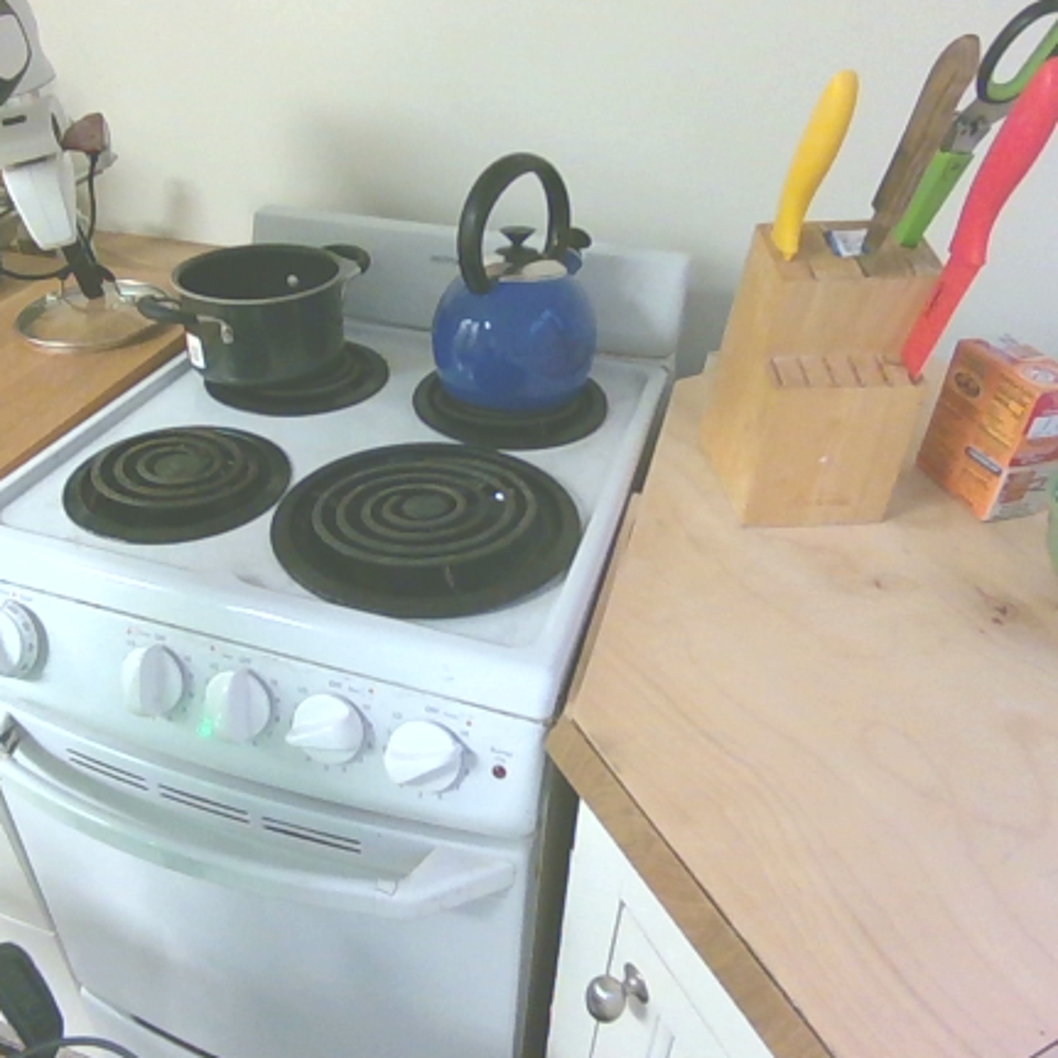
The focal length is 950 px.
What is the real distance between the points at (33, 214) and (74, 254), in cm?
11.0
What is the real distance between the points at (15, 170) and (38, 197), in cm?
2.9
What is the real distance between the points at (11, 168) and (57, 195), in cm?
4.5
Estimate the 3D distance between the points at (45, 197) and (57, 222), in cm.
2.3
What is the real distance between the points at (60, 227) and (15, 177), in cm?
5.4
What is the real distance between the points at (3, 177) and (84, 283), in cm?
16.5
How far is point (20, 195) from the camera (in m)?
0.852
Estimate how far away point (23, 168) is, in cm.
85.0
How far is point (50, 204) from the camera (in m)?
0.861
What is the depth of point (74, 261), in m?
0.978
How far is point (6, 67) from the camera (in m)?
0.780
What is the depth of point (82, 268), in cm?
98.6
